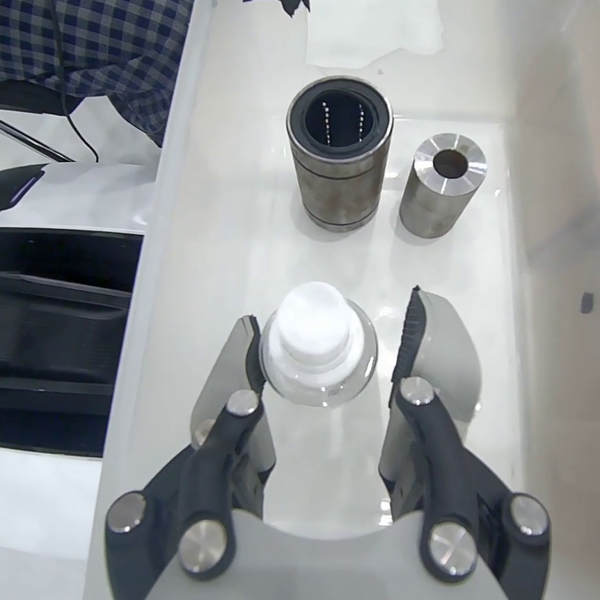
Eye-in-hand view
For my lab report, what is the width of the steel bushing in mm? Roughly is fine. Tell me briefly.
The estimated width of the steel bushing is 36 millimeters.
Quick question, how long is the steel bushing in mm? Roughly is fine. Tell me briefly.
The physical length of the steel bushing comes to roughly 61 millimeters.
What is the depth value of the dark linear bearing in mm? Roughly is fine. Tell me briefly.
The dark linear bearing sits 152 millimeters from the camera.
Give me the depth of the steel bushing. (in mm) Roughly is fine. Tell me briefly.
The steel bushing lies at roughly 169 millimeters from the camera.
